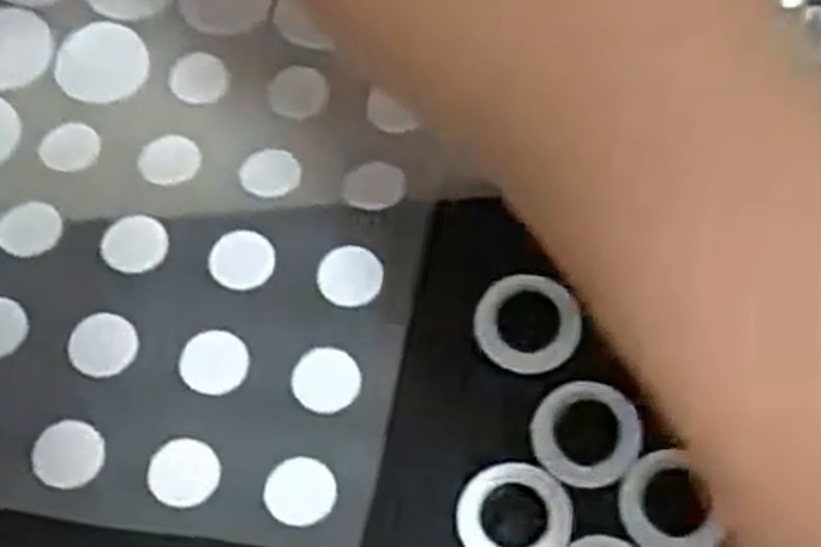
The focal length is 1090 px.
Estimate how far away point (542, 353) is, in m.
0.292
